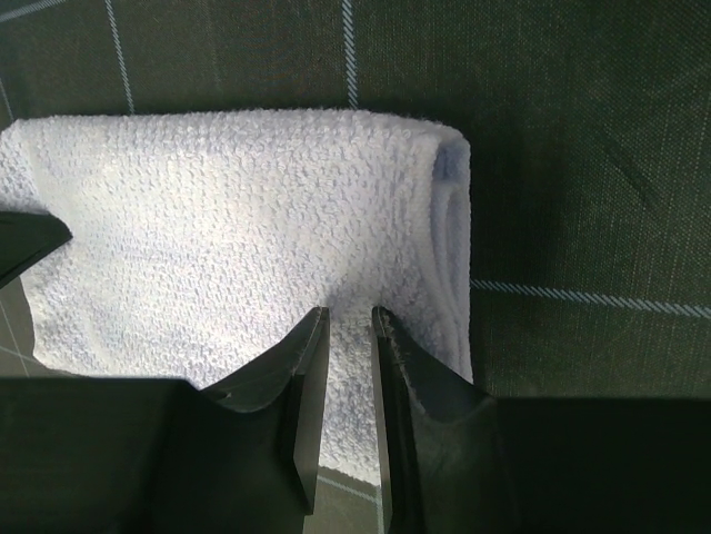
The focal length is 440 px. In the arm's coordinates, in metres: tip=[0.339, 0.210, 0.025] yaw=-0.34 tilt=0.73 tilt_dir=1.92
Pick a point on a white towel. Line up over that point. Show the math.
White towel: at (218, 225)
Spot straight below the gripper: (349, 319)
Offset right in the image ≈ -0.053 m
Offset up in the image ≈ 0.027 m
Image right, in the arm's axes = (cos(yaw), sin(yaw)) = (cos(-0.34), sin(-0.34)) = (0.943, -0.333)
Image up, in the arm's axes = (-sin(yaw), cos(yaw)) = (0.333, 0.943)
Move = offset right × image right + offset up × image up = -0.053 × (0.943, -0.333) + 0.027 × (0.333, 0.943) = (-0.041, 0.043) m
New position = tip + move = (0.339, 0.210) + (-0.041, 0.043) = (0.298, 0.253) m
Length of the move = √((-0.041)² + 0.043²) = 0.059 m
Lined up before the move (within 0.02 m)? 0.059 ≥ 0.02, so no
